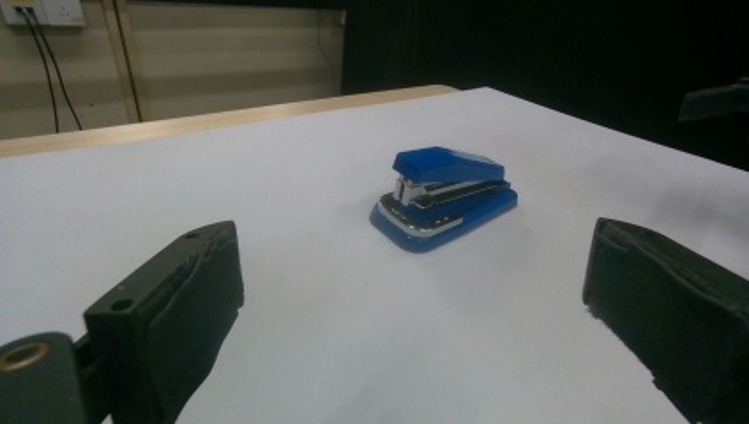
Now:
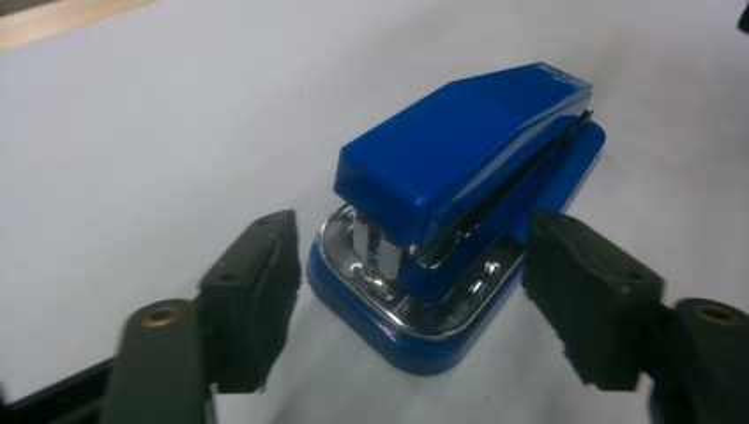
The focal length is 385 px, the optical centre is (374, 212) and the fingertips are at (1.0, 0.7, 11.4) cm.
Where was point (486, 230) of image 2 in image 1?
[448, 207]
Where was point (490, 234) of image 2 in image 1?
[449, 209]
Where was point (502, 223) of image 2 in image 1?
[457, 210]
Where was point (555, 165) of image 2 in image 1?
[487, 198]
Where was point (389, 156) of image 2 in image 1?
[413, 157]
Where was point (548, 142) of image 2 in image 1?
[479, 182]
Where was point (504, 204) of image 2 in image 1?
[458, 200]
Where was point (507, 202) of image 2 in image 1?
[460, 201]
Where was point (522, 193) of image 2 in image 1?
[467, 201]
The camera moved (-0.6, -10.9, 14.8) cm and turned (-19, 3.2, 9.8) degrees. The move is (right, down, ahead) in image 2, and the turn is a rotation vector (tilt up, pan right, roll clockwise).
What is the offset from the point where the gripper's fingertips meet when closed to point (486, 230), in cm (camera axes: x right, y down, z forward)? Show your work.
Same point in image 1: (448, 207)
Lens distortion: small
Without the rotation = (448, 207) rotated by (19, -3.2, -9.8) degrees = (417, 63)
Shift in y = 63 - 230 = -167 px
Pixels from centre = 63 - 212 = -149 px
Depth = (focal length * move down - pixels from centre * move ahead) / shift = (385 * (-10.9) - (-149) * 14.8) / (-167) = (-4196.5 - (-2205.2)) / (-167) = -1991.3 / (-167) = 11.9 cm
Right of the camera = (x - centre x) * depth / focal length = (486 - 374) * 11.9 / 385 = 3.5 cm
Down from the camera = (y - centre y) * depth / focal length = (230 - 212) * 11.9 / 385 = 0.6 cm
From the fingertips = (right, down, depth) - fingertips = (3.5, 0.6, 11.9) - (1.0, 0.7, 11.4) = (2.5, -0.1, 0.5) cm
Would the fingertips close on that exact spot? maybe
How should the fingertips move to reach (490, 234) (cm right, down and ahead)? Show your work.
Same point in image 1: (449, 209)
Lens distortion: small
Without the rotation = (449, 209) rotated by (19, -3.2, -9.8) degrees = (418, 65)
Shift in y = 65 - 234 = -169 px
Pixels from centre = 65 - 212 = -147 px
Depth = (focal length * move down - pixels from centre * move ahead) / shift = (385 * (-10.9) - (-147) * 14.8) / (-169) = (-4196.5 - (-2175.6)) / (-169) = -2020.9 / (-169) = 12.0 cm
Right of the camera = (x - centre x) * depth / focal length = (490 - 374) * 12.0 / 385 = 3.6 cm
Down from the camera = (y - centre y) * depth / focal length = (234 - 212) * 12.0 / 385 = 0.7 cm
From the fingertips = (right, down, depth) - fingertips = (3.6, 0.7, 12.0) - (1.0, 0.7, 11.4) = (2.6, 0.0, 0.6) cm
Would the fingertips close on that exact spot? maybe
